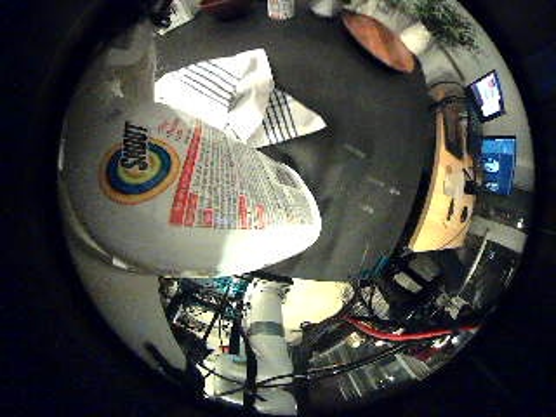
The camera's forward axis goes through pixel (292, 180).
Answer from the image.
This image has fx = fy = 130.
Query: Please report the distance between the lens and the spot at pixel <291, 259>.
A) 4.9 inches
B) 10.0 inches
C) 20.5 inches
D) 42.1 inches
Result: B
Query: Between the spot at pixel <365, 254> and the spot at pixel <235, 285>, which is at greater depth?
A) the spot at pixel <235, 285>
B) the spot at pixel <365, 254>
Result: A
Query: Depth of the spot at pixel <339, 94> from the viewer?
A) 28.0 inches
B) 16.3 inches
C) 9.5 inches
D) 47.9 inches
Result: C
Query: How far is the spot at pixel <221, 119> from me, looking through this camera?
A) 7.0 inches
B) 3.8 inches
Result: A
